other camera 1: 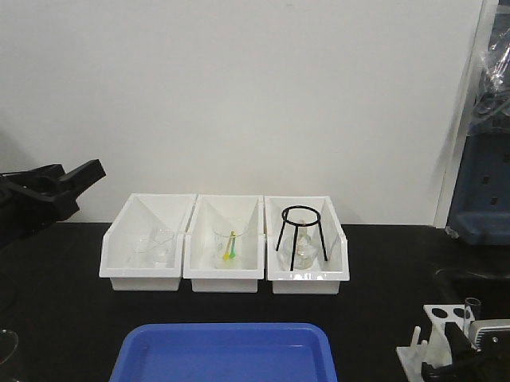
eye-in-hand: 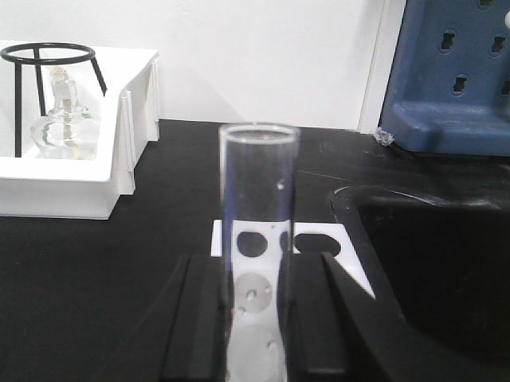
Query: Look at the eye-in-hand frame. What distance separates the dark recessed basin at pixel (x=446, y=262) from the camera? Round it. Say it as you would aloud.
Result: Eighteen inches.
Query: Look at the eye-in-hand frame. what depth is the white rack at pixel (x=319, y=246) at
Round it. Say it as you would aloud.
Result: Thirteen inches.
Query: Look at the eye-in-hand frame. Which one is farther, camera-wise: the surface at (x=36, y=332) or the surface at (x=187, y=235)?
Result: The surface at (x=187, y=235).
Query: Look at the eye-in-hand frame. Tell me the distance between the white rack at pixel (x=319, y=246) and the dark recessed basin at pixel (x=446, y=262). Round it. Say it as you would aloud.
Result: Eight inches.
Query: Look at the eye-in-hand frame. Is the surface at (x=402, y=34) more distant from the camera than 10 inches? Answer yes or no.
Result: Yes.
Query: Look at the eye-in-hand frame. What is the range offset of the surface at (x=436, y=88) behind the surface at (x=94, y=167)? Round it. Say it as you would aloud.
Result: Nine inches.
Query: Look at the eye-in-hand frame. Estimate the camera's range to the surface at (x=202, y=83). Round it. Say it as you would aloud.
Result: Twenty-three inches.
